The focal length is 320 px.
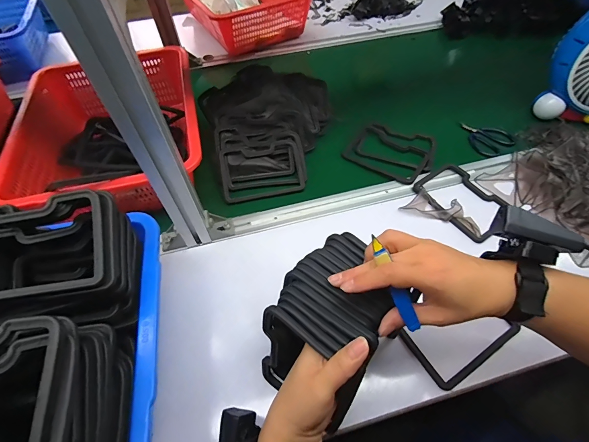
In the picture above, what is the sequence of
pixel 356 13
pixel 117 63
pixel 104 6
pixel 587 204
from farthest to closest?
1. pixel 356 13
2. pixel 587 204
3. pixel 117 63
4. pixel 104 6

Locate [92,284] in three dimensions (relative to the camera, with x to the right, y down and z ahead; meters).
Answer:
(-0.188, 0.059, 0.300)

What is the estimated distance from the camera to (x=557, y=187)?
0.547m

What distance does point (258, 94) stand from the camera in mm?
626

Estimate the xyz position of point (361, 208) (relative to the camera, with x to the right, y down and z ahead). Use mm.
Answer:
(118, -21, 563)

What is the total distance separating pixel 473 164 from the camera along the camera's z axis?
61.7cm

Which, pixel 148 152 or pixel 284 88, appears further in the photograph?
pixel 284 88

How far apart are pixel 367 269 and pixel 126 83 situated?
11.08 inches

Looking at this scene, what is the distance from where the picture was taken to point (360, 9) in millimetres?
936

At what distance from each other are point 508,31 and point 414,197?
68.0cm

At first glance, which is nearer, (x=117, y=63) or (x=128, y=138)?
(x=117, y=63)

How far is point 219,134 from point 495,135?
1.831ft

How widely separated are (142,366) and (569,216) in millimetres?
646

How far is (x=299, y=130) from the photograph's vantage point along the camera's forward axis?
0.611 metres

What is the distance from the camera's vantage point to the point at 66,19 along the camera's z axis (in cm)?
24.8

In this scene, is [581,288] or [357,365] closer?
[357,365]

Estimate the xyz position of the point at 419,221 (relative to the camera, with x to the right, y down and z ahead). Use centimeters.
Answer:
(21.5, 0.1, 55.3)

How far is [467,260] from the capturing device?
30.4cm

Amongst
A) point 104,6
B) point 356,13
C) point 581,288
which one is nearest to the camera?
point 104,6

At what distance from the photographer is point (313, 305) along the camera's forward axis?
319 mm

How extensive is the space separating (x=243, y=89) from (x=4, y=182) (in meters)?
0.417

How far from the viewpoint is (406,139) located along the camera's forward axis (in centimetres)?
66.5

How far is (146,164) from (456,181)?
51.7 centimetres
